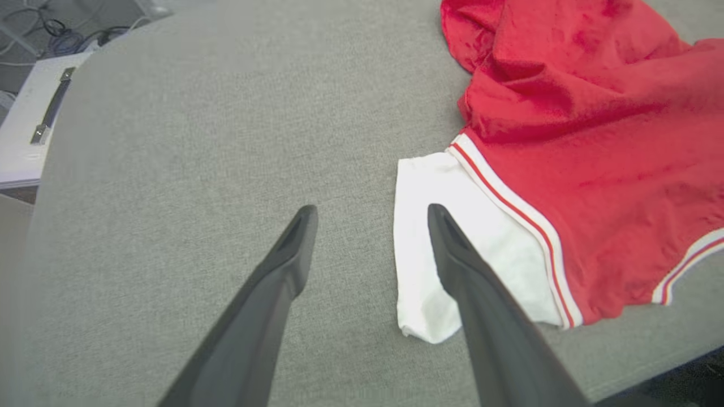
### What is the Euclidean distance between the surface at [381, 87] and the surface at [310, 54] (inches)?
It comes to 3.3 inches.

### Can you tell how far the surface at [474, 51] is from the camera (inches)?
Maybe 10.1 inches.

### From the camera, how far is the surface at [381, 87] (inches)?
I'd say 10.0 inches.

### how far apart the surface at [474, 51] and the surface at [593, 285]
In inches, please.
approx 8.6 inches

